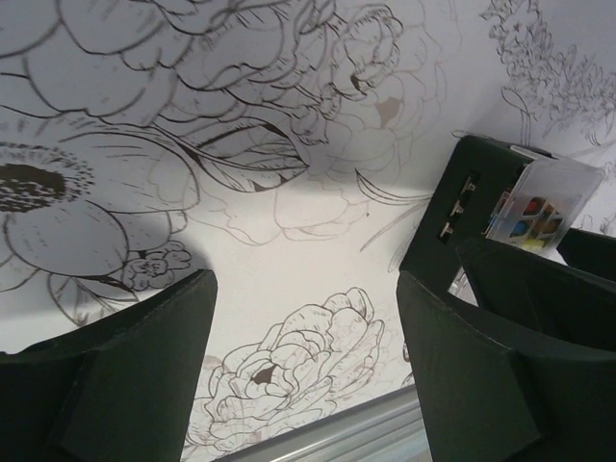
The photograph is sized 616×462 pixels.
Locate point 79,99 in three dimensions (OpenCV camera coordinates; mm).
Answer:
(-61, -35, 99)

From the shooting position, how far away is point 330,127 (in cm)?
14.4

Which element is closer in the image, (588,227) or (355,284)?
(355,284)

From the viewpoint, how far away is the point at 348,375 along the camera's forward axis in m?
0.265

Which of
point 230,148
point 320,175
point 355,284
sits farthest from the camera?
point 355,284

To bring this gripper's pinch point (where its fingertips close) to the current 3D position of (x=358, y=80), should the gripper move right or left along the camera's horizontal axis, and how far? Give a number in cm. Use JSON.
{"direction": "right", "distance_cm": 2.5}

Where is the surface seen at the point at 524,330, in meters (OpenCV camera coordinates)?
(0.050, 0.023, 0.086)

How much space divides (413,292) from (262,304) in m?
0.079

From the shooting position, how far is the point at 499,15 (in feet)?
0.510

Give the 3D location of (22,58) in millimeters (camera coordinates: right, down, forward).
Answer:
(-69, -42, 89)

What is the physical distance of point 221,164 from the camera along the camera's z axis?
130mm

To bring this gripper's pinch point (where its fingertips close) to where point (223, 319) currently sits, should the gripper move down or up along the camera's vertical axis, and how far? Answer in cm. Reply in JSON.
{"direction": "down", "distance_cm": 2.2}

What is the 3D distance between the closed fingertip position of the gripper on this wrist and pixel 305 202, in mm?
32

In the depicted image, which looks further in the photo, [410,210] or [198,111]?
[410,210]

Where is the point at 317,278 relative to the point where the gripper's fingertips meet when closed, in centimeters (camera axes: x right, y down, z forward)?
(1.1, 0.5, 3.9)

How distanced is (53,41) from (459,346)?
0.401 ft

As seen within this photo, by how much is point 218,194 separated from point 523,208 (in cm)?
14.0

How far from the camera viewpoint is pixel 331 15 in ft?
0.396

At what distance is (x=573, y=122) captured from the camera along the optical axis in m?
0.231

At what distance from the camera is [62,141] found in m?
0.103

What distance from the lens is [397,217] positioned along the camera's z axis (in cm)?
19.5

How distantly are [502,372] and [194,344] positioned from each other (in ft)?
0.304

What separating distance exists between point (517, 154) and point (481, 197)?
24 mm

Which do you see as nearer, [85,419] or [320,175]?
[85,419]

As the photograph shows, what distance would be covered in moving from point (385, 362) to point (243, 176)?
8.08 inches

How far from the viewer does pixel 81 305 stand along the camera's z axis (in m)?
0.132

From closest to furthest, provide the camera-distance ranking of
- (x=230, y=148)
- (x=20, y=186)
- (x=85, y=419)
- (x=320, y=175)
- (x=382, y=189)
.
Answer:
(x=85, y=419) → (x=20, y=186) → (x=230, y=148) → (x=320, y=175) → (x=382, y=189)
